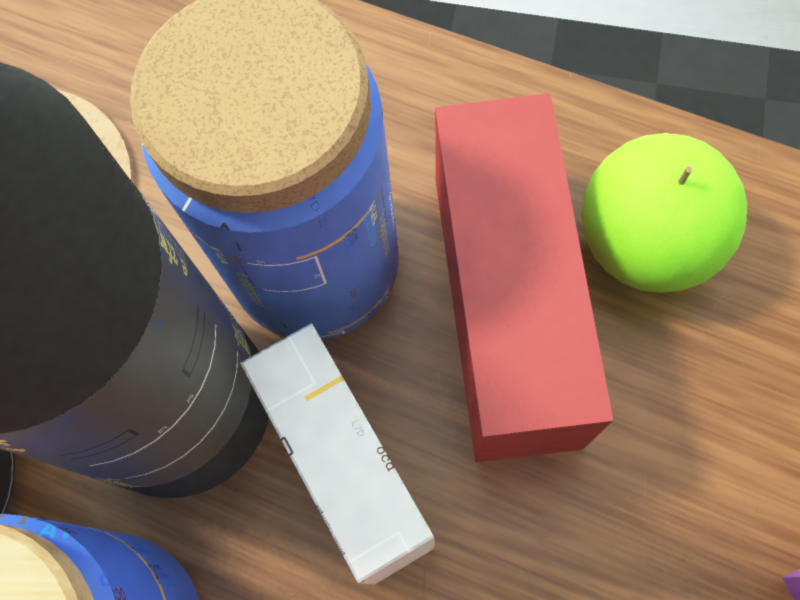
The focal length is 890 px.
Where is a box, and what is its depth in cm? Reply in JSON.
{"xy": [338, 457], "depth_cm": 27.3}
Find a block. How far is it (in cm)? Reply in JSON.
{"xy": [517, 280], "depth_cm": 30.2}
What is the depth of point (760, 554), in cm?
33.0
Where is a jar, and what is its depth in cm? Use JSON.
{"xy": [273, 157], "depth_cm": 23.3}
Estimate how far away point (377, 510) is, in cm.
26.8
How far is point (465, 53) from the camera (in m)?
0.40
